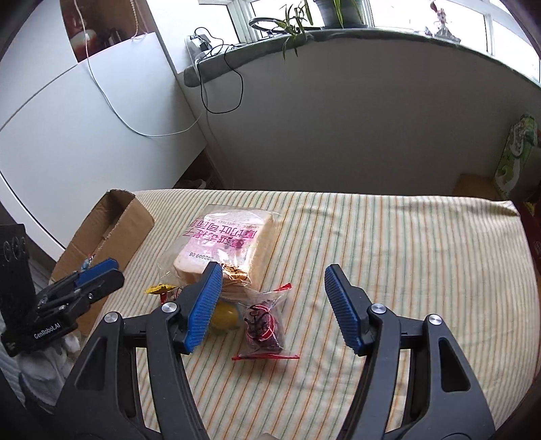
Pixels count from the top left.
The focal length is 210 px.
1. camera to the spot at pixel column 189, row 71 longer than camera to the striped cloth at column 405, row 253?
yes
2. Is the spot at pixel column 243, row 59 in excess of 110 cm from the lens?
no
